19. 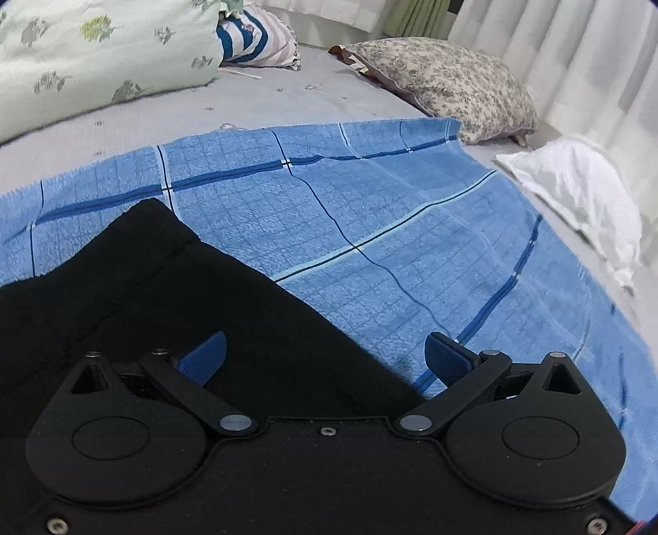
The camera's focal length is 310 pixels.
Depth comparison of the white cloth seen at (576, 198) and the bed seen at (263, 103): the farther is the white cloth.
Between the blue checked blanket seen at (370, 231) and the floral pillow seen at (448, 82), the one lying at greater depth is the floral pillow.
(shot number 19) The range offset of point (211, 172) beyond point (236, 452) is 17.6 cm.
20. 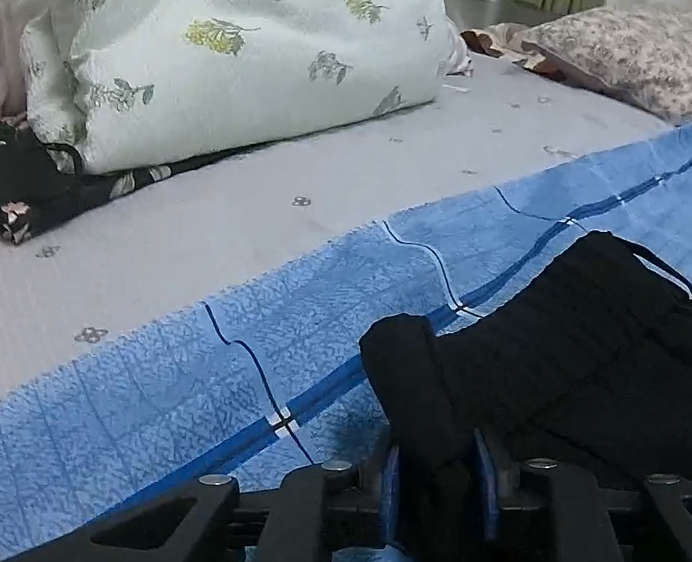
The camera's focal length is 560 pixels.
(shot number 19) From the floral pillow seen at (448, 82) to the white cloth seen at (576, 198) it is 38.9 cm.
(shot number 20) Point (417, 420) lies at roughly 13.6 cm from the camera.
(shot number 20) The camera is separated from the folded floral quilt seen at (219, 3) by 36.8 cm.
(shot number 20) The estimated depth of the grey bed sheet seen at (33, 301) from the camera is 22.6 cm.
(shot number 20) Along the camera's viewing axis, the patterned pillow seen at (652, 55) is 84.6 cm out.
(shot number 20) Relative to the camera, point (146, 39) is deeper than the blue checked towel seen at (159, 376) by 15.2 cm.
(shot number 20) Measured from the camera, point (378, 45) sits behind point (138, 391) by 30.1 cm.
